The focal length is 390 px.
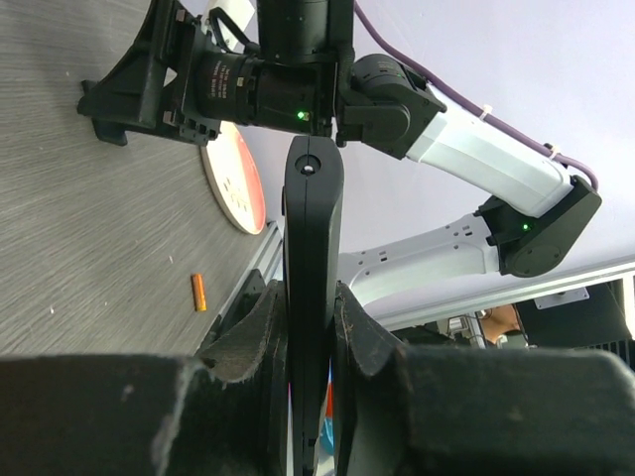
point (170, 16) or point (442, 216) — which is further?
point (442, 216)

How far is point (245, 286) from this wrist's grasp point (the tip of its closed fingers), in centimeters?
44.3

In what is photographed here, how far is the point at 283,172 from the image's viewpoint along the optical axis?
0.779 meters

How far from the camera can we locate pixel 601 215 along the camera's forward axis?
2.556 feet

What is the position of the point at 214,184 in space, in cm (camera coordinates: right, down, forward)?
(-14.9, -7.9, 56.0)

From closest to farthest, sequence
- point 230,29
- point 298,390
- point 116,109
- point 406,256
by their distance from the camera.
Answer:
point 298,390, point 116,109, point 230,29, point 406,256

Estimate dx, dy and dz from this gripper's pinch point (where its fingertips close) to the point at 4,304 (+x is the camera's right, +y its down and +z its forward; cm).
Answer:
(-18.5, 2.1, 8.2)

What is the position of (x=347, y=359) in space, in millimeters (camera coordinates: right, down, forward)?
(6, 23, 74)

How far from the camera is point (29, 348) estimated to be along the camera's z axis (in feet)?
0.784

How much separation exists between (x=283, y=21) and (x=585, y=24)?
65.0cm

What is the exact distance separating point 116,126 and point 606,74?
78.8 cm

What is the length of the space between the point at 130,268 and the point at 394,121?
0.262 metres

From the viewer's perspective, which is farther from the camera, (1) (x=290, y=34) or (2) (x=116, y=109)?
(2) (x=116, y=109)

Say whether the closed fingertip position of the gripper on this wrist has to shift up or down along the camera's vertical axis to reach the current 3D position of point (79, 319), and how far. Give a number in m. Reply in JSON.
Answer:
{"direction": "down", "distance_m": 0.040}

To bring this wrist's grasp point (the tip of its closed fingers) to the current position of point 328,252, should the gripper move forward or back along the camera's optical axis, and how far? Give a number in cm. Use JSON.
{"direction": "back", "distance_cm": 5.9}

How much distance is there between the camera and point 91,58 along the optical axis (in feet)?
1.233

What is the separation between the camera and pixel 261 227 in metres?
0.699

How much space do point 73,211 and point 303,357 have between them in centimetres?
27.8

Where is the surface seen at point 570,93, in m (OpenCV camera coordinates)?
(0.454, -0.265, 0.695)

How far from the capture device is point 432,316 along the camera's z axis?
0.846 meters

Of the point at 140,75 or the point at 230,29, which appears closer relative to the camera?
the point at 140,75

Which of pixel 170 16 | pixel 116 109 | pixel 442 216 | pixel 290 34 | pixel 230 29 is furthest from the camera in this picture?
pixel 442 216

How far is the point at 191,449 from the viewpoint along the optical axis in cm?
3.5

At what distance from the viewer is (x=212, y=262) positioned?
1.672 feet

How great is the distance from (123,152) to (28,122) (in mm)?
104

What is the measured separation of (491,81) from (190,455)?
79.9cm

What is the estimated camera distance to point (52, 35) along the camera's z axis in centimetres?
33.2
